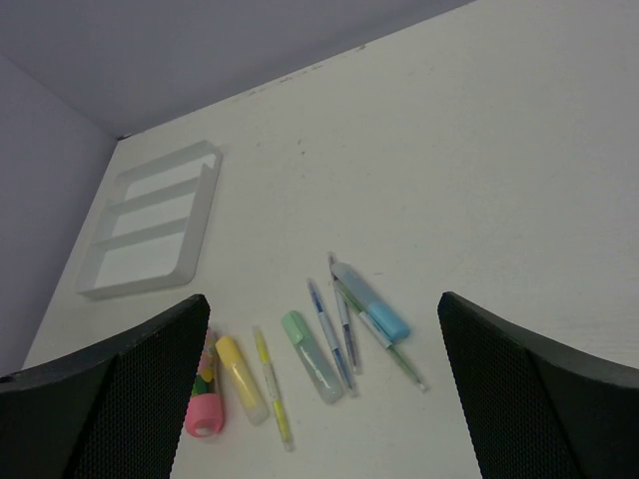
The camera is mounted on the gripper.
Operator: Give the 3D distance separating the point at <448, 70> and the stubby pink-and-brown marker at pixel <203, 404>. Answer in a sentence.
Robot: The vector from the point at <448, 70> to the stubby pink-and-brown marker at pixel <203, 404> has a length of 20.9 inches.
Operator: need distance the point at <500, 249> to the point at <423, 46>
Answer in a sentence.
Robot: The distance separating the point at <500, 249> and the point at <423, 46> is roughly 14.1 inches.
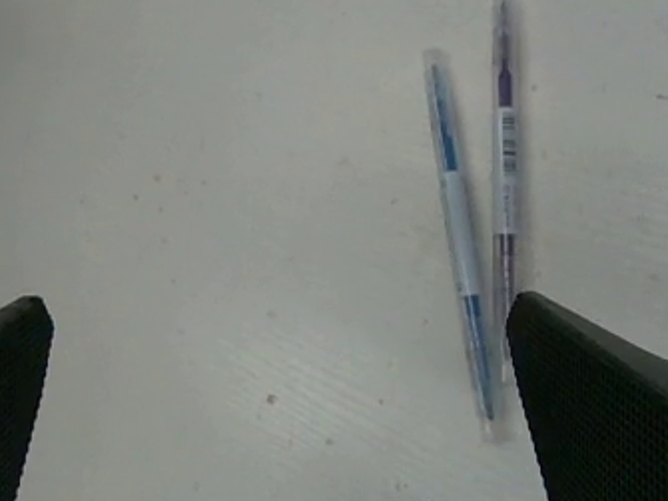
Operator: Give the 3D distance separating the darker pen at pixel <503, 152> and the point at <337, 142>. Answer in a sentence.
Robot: The vector from the darker pen at pixel <503, 152> to the point at <337, 142> has a length of 2.9 inches.
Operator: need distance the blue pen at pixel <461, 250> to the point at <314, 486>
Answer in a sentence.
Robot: The distance separating the blue pen at pixel <461, 250> and the point at <314, 486> is roughly 4.4 inches.
